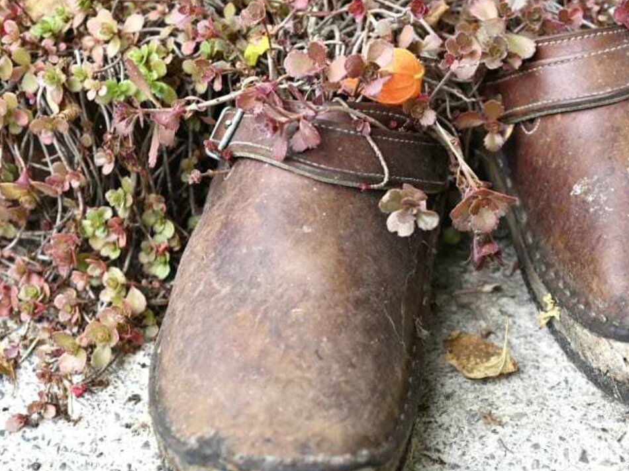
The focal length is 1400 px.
The brown leather clog at (296, 329) is at a depth of 511 millimetres.
Taking depth into account, the leather strap at (347, 151) and the brown leather clog at (296, 329) are 78 millimetres apart.
Seen from the camera, the fallen leaf on ground at (477, 356) lies at a depth of 590 millimetres.
A string stretched from the orange flower petal at (402, 79) to the fallen leaf on ground at (477, 356) would measure 123 millimetres.
